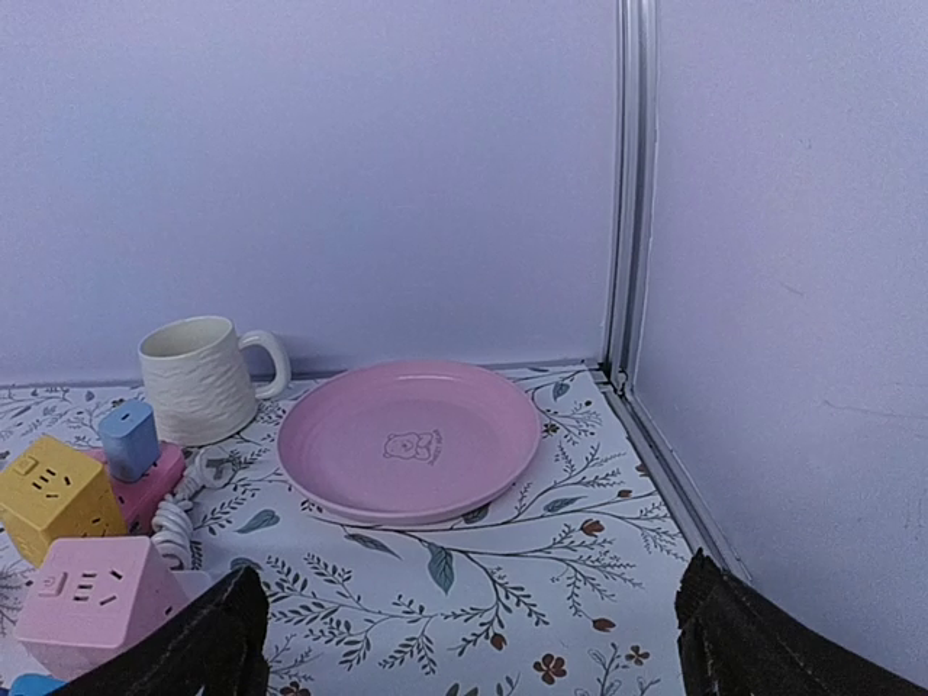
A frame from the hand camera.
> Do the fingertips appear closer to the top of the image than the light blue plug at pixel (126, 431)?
no
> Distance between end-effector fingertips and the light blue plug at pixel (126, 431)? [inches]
roughly 11.2 inches
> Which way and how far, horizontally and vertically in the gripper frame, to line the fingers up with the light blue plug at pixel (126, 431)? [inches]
left 8.8 inches, then down 3.1 inches
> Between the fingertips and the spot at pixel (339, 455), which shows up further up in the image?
the spot at pixel (339, 455)
